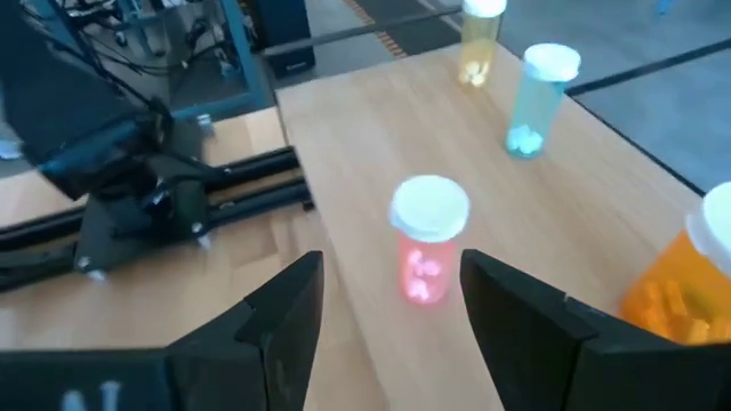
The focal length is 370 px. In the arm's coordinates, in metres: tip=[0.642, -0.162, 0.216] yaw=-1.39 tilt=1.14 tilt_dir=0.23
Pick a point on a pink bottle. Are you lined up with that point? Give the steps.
Pink bottle: pixel (430, 203)
Spot straight below the gripper: (403, 354)
Offset right in the image ~ 0.014 m
Offset up in the image ~ 0.031 m
Image right, in the arm's axes = (cos(yaw), sin(yaw)) = (cos(-1.39), sin(-1.39)) = (0.180, -0.984)
Image up, in the arm's axes = (-sin(yaw), cos(yaw)) = (0.984, 0.180)
Move = offset right * image right + offset up * image up = 0.014 * (0.180, -0.984) + 0.031 * (0.984, 0.180) = (0.033, -0.008) m
Target = tip + move = (0.642, -0.162) + (0.033, -0.008) = (0.675, -0.170) m
Length of the move = sqrt(0.033**2 + (-0.008)**2) = 0.034 m
Lined up (within 0.02 m)? 0.034 >= 0.02, so no
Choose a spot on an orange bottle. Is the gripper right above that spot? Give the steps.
Orange bottle: pixel (676, 304)
Spot straight below the gripper: (403, 354)
Offset right in the image ~ 0.106 m
Offset up in the image ~ 0.007 m
Image right, in the arm's axes = (cos(yaw), sin(yaw)) = (cos(-1.39), sin(-1.39)) = (0.180, -0.984)
Image up, in the arm's axes = (-sin(yaw), cos(yaw)) = (0.984, 0.180)
Move = offset right * image right + offset up * image up = 0.106 * (0.180, -0.984) + 0.007 * (0.984, 0.180) = (0.026, -0.103) m
Target = tip + move = (0.642, -0.162) + (0.026, -0.103) = (0.668, -0.265) m
Length of the move = sqrt(0.026**2 + (-0.103)**2) = 0.106 m
Lined up (within 0.02 m)? 0.106 >= 0.02, so no
